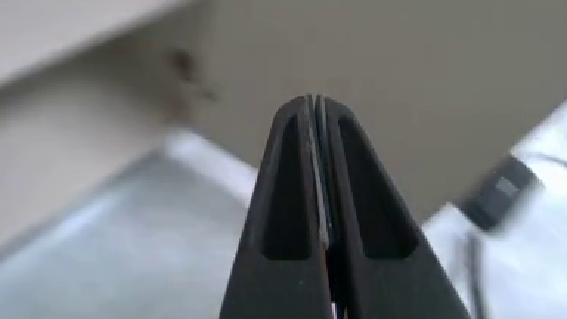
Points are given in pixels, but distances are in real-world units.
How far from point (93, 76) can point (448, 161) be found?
568mm

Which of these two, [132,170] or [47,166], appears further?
[132,170]

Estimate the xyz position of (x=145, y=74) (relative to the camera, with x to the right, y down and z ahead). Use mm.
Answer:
(-224, -138, 769)

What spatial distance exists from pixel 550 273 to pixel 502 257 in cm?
15.8

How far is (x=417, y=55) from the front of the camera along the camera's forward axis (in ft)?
1.607

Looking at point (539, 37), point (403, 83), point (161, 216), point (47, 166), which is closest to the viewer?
point (539, 37)

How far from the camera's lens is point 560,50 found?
0.419m

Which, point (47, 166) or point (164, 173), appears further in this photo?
point (164, 173)

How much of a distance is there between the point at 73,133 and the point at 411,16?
522 millimetres

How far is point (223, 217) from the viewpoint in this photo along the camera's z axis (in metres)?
0.868

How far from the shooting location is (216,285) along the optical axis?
2.628ft

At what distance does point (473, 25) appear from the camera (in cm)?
44.2

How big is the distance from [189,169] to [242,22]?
386mm

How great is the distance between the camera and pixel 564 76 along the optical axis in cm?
43.1

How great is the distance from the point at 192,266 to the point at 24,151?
0.316 metres

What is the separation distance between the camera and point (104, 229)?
78.2 centimetres

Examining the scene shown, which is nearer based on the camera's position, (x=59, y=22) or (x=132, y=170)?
(x=59, y=22)

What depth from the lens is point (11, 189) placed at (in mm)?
649

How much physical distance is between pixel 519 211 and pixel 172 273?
882 mm

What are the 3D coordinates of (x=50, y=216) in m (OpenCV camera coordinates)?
(-0.318, 0.077, 0.655)

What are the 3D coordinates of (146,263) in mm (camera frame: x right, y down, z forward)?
(-221, 167, 779)

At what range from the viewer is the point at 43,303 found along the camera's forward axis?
698mm

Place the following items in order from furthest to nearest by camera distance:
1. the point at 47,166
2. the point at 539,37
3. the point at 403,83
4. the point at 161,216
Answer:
the point at 161,216
the point at 47,166
the point at 403,83
the point at 539,37
